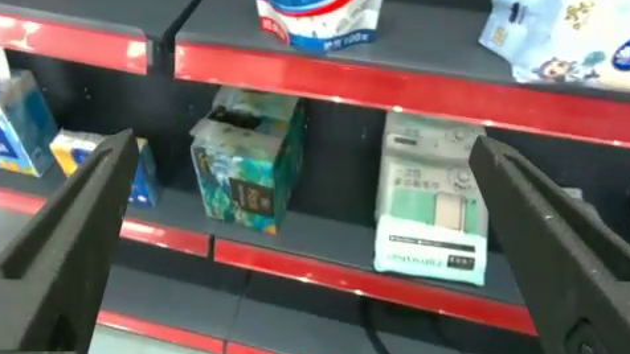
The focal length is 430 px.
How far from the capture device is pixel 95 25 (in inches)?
17.34

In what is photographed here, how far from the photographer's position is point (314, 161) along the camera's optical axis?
2.754 ft

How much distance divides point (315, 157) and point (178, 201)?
0.896ft

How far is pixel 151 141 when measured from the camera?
823 millimetres

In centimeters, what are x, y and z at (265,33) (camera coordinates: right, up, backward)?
(-5.4, 15.3, -46.0)

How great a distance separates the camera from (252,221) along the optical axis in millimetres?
711

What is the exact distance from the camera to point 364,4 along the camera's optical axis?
42.7 cm

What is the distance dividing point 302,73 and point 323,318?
692 mm

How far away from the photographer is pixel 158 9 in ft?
1.543

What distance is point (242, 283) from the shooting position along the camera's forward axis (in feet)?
3.316

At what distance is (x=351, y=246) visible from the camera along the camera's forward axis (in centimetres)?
73.2

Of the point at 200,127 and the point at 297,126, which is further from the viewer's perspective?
the point at 297,126

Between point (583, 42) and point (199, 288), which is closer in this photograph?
point (583, 42)

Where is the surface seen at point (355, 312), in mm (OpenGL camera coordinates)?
(89, -309, -1007)

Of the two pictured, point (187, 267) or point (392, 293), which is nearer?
point (392, 293)

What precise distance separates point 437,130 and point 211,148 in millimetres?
389

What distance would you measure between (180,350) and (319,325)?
1.167 ft

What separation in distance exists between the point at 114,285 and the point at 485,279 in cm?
77.4

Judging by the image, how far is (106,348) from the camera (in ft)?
3.395

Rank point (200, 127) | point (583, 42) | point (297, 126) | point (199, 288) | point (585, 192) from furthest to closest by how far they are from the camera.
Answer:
point (199, 288)
point (585, 192)
point (297, 126)
point (200, 127)
point (583, 42)

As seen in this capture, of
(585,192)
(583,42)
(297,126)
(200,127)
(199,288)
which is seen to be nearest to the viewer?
(583,42)

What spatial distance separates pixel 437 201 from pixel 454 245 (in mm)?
72

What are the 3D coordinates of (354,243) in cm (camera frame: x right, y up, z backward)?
(6.3, -11.2, -73.7)
